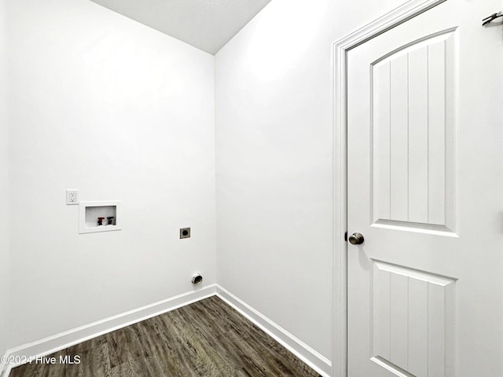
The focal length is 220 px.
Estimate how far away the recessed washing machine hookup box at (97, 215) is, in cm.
185.8
